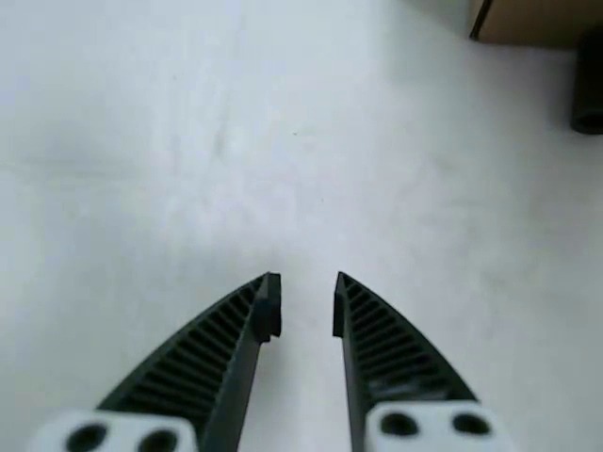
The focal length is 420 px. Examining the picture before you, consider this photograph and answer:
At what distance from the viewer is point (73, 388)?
0.505 ft

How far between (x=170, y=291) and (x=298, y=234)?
5.3cm

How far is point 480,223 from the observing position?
0.16 meters

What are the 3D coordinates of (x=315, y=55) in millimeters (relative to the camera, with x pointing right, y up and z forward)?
(6, 75, 188)

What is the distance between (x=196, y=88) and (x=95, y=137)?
0.05 metres

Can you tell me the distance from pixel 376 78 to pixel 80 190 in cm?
13.3

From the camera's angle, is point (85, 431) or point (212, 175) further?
point (212, 175)

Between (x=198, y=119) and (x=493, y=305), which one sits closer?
(x=493, y=305)

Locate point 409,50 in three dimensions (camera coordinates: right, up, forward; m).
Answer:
(0.047, 0.076, 0.185)

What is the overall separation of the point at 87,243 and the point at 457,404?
0.491 feet

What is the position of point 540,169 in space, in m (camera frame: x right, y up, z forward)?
(0.091, 0.021, 0.164)

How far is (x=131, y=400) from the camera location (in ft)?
0.27

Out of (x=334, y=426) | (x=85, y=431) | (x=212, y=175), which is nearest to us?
(x=85, y=431)

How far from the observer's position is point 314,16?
0.638 ft

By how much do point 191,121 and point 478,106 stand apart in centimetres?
11.9

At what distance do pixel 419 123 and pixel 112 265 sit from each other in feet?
0.44

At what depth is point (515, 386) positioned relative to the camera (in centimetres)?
14.3

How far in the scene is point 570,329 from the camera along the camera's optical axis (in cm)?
14.6

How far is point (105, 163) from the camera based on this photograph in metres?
0.18

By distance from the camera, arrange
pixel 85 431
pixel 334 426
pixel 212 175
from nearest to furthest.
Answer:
pixel 85 431 < pixel 334 426 < pixel 212 175

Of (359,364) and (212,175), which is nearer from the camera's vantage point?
(359,364)

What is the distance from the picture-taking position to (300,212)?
0.17 m

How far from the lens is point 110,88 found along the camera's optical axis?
19.1cm
